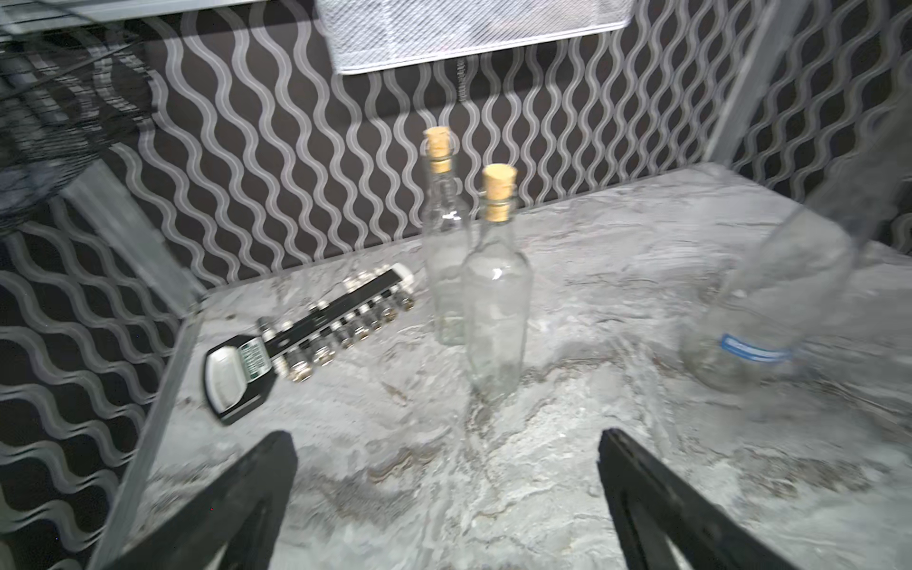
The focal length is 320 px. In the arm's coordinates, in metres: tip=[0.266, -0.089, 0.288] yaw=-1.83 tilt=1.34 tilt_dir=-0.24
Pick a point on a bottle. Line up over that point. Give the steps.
Bottle: pixel (495, 268)
Spot straight below the gripper: below the image
Error right in the image: about 0.032 m
Error up in the image: about 0.169 m
Image right, in the arm's axes = (cos(yaw), sin(yaw)) = (cos(-1.83), sin(-1.83)) = (-0.256, -0.967)
Image up, in the arm's axes = (-sin(yaw), cos(yaw)) = (0.967, -0.256)
Move = error right * image right + error up * image up = 0.032 * (-0.256, -0.967) + 0.169 * (0.967, -0.256) = (0.155, -0.074) m
Target = tip + move = (0.266, -0.089) + (0.155, -0.074) = (0.421, -0.163) m
Length of the move = sqrt(0.155^2 + (-0.074)^2) = 0.172 m
Lined up already (within 0.02 m)? 0.172 >= 0.02, so no
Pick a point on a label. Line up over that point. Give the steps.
Label: pixel (729, 343)
Spot straight below the gripper: below the image
Error right in the image: about 0.281 m
Error up in the image: about 0.171 m
Image right, in the arm's axes = (cos(yaw), sin(yaw)) = (cos(-1.83), sin(-1.83)) = (-0.256, -0.967)
Image up, in the arm's axes = (-sin(yaw), cos(yaw)) = (0.967, -0.256)
Move = error right * image right + error up * image up = 0.281 * (-0.256, -0.967) + 0.171 * (0.967, -0.256) = (0.093, -0.316) m
Target = tip + move = (0.266, -0.089) + (0.093, -0.316) = (0.359, -0.405) m
Length of the move = sqrt(0.093^2 + (-0.316)^2) = 0.329 m
Lined up already (within 0.02 m)? 0.329 >= 0.02, so no
